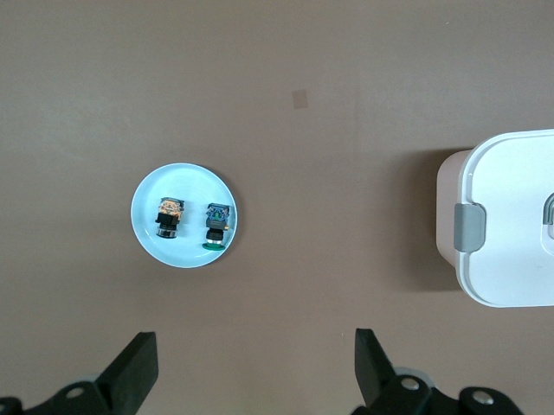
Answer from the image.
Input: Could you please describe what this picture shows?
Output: A light blue plate holding two small toy figures sits on a plain brownish surface, with a white lidded container at the right and black gripper parts along the bottom edge.
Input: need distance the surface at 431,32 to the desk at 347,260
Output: Around 40.5cm, point to point.
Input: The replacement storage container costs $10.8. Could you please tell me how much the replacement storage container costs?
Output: The replacement storage container costs $10.8.
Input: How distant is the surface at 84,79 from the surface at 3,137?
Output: I get 18.1cm.
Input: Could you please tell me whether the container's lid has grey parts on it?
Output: Yes, it does.
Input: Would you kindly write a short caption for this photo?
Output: Two little figures rest on a round plate near a lidded container.
